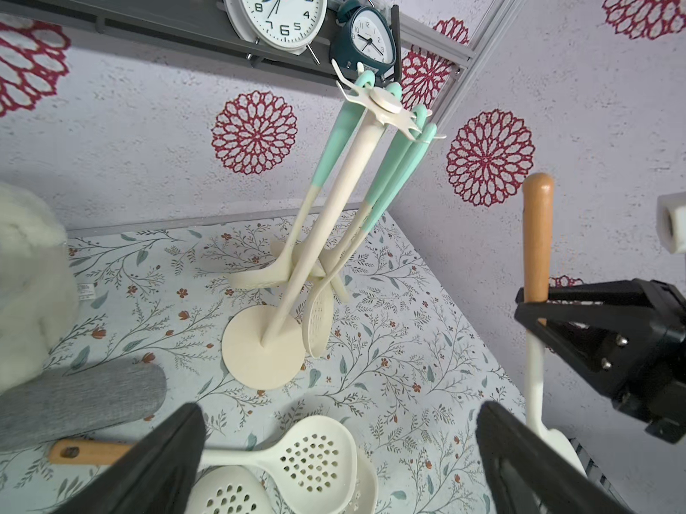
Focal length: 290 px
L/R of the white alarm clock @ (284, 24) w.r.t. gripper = Left
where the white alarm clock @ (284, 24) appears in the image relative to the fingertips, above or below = Above
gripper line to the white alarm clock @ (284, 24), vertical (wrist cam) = 159 millimeters up
